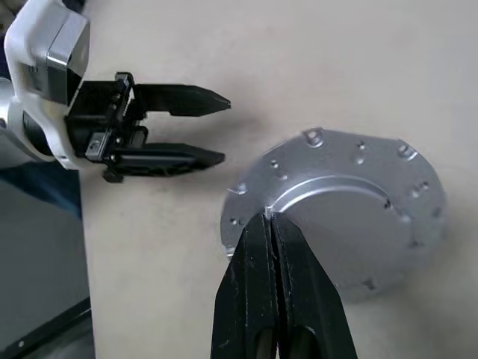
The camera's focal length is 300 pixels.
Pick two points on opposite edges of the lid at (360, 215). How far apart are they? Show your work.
Actual size ≈ 8.0 cm
Edges: (243, 174), (438, 243)
Size in pixels = √((438 − 243)² + (243 − 174)²) = 207 px
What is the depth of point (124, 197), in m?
0.286
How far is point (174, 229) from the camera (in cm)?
24.7
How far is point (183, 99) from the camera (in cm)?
23.2
